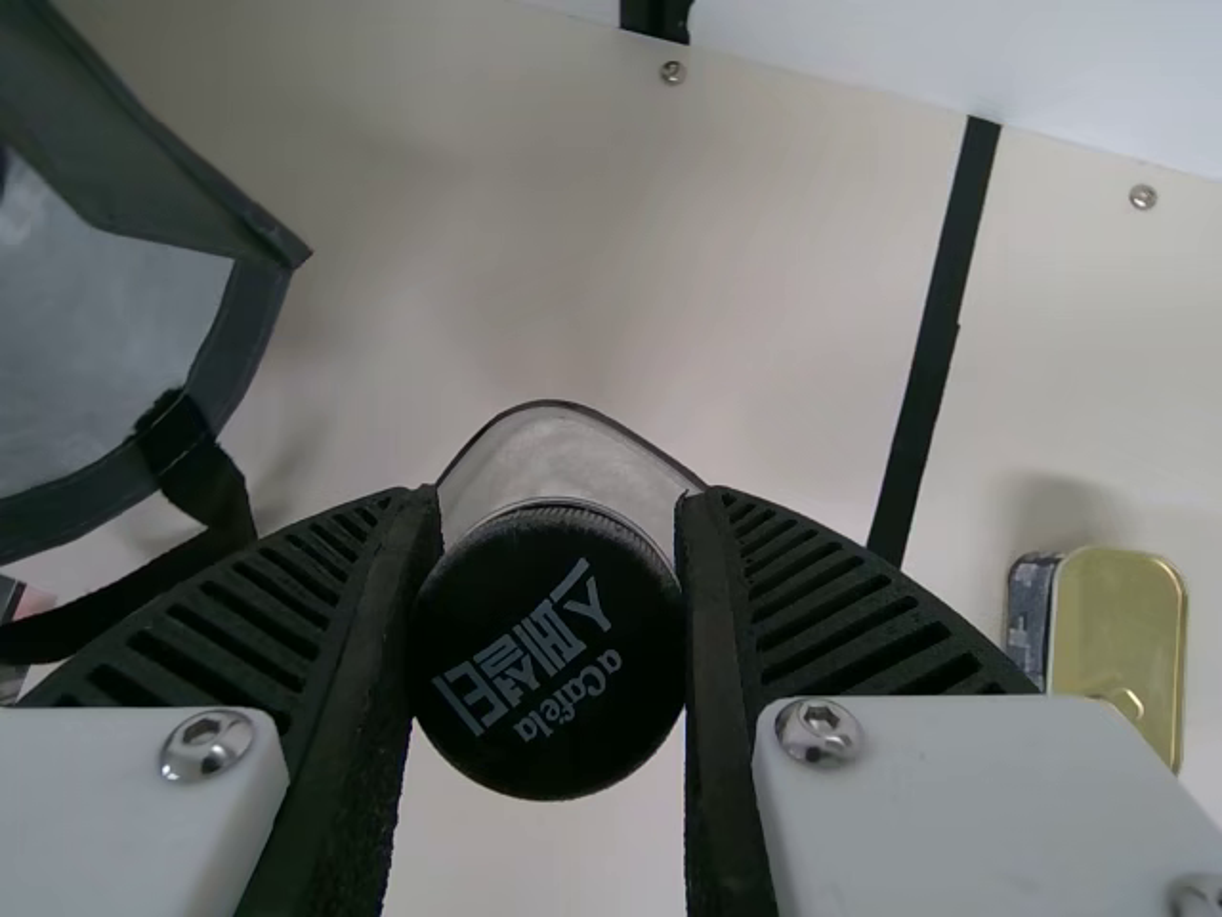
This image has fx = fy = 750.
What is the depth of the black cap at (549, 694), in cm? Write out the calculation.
Real size ≈ 3.9 cm
Opposite edges: (537, 506), (557, 797)
Apparent size = sqrt((557 - 537)^2 + (797 - 506)^2) = 292 px
Distance from the camera = focal length * real size / apparent size = 750 * 3.9 / 292 = 10.0 cm
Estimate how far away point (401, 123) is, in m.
0.404
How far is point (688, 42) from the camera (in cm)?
40.6
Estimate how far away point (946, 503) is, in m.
0.372
